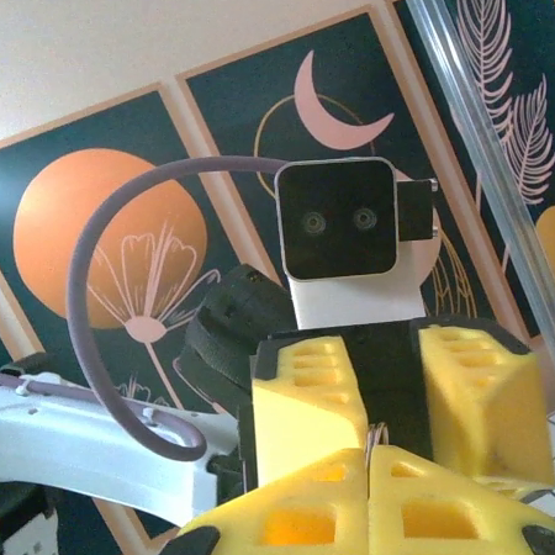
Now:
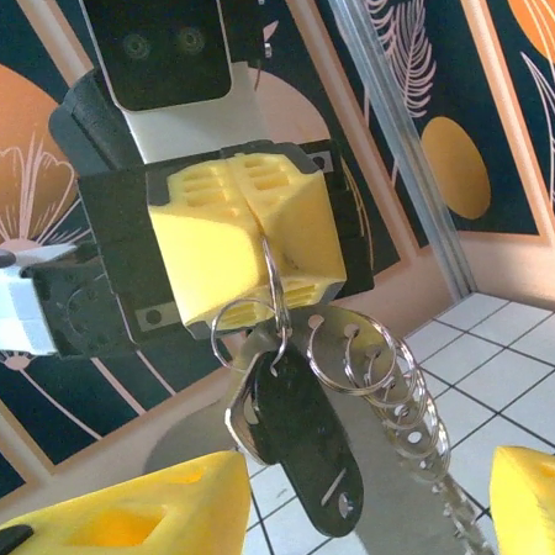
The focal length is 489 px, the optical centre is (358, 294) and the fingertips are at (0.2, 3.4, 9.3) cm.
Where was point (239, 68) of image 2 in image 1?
[405, 245]
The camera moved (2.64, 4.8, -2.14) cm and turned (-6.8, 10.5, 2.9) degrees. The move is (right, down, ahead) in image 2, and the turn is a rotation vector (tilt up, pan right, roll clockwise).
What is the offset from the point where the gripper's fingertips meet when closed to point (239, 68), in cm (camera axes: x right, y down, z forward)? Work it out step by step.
Same point in image 1: (405, 245)
Lens distortion: small
Without the rotation = (405, 245) rotated by (6.8, -10.5, -2.9) degrees = (311, 185)
Disparity in y = 185 - 68 = 117 px
Pixels from centre = 185 - 294 = -109 px
Depth = (focal length * move down - pixels from centre * move ahead) / disparity = (489 * 4.8 - (-109) * (-2.14)) / 117 = (2347.2 - 233.26) / 117 = 2113.94 / 117 = 18.1 cm
Right of the camera = (x - centre x) * depth / focal length = (239 - 358) * 18.1 / 489 = -4.4 cm
Down from the camera = (y - centre y) * depth / focal length = (68 - 294) * 18.1 / 489 = -8.4 cm
Offset = (right, down, depth) - fingertips = (-4.4, -8.4, 18.1) - (0.2, 3.4, 9.3) = (-4.6, -11.8, 8.8) cm
Between the fingers? no
